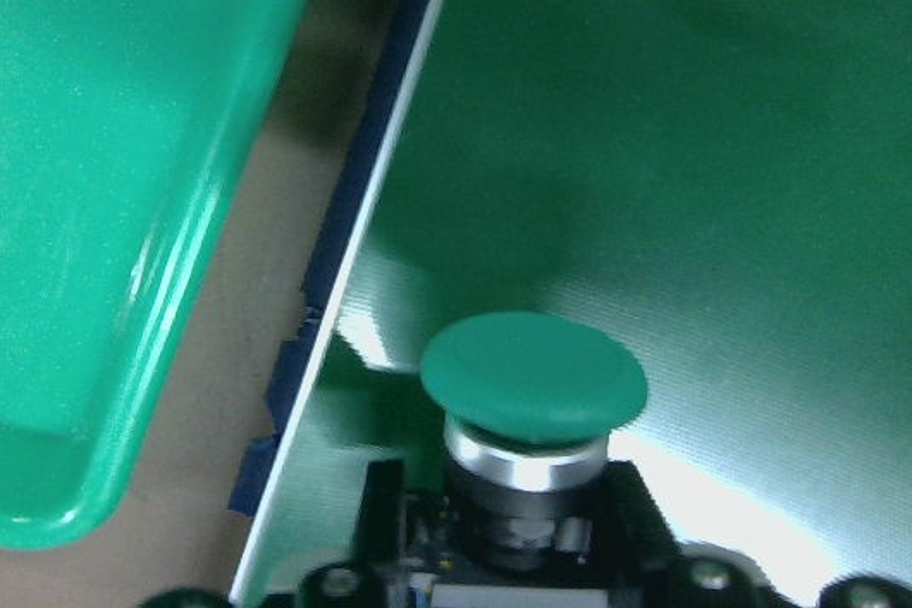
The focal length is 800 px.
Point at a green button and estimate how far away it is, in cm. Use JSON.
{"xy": [537, 379], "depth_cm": 14.5}
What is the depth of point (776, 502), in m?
0.182
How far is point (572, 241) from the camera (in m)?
0.167
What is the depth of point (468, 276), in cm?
16.8
